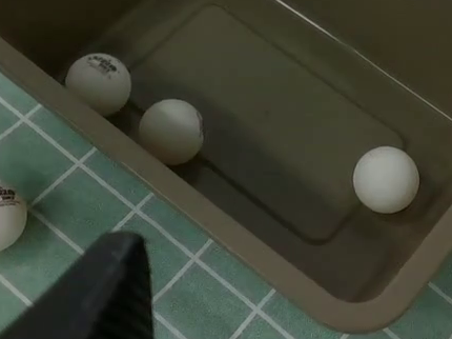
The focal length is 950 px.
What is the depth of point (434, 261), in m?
0.478
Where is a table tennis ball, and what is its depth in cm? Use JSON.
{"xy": [384, 173], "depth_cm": 56.5}
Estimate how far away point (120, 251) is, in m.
0.108
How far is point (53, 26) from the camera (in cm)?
59.9
